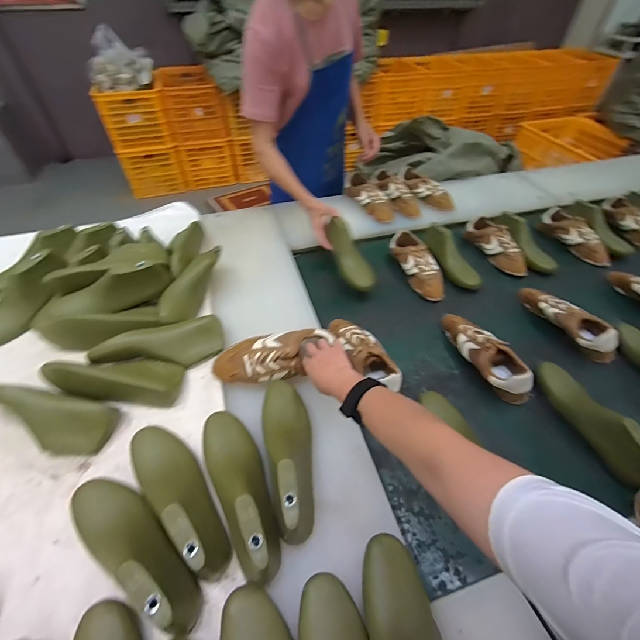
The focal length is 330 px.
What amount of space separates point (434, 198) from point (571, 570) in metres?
1.09

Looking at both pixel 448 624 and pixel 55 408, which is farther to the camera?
pixel 55 408

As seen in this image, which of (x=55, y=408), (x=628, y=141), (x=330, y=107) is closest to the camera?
(x=55, y=408)

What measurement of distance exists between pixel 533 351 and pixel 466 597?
54.8 centimetres

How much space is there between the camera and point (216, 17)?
6.748 ft

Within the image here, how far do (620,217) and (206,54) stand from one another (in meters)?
2.43

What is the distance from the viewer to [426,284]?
2.921ft

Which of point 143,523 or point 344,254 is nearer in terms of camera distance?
point 143,523

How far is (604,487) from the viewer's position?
58.8cm

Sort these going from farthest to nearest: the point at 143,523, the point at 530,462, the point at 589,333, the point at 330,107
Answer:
the point at 330,107 → the point at 589,333 → the point at 530,462 → the point at 143,523

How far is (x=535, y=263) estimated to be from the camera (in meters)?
0.97

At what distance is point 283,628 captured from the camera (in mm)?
413

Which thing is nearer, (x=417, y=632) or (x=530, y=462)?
(x=417, y=632)

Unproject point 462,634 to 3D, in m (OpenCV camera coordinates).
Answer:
(0.184, 0.407, 0.433)

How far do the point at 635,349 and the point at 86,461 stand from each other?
1.16 m

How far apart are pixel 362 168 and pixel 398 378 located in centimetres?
108.0

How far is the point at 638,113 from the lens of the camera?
1.93 m

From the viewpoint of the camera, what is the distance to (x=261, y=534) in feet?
1.40

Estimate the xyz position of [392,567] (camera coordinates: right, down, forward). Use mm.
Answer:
(96, 328, 442)

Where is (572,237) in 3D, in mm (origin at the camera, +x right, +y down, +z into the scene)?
(818, -268, 1052)

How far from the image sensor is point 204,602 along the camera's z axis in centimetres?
44.6

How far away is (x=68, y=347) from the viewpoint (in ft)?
2.30

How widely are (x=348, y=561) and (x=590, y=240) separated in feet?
3.79
